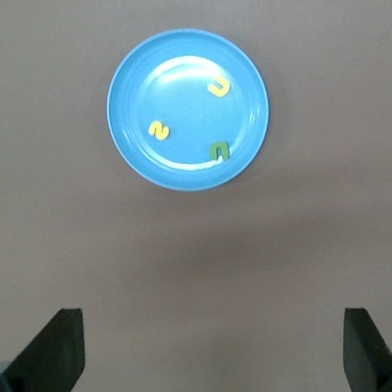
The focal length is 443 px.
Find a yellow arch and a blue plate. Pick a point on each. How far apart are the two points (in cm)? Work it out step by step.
Yellow arch: at (218, 85), depth: about 55.2 cm
Blue plate: at (183, 166), depth: about 56.5 cm
Offset in the image plane: about 11.2 cm
Depth offset = 56.5 - 55.2 = 1.3 cm
Total distance = sqrt(offset in the image plane^2 + depth offset^2) = sqrt(11.2^2 + 1.3^2) = 11.3 cm
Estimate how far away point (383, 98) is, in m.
0.565
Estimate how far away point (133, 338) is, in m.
0.612
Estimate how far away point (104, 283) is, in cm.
59.8
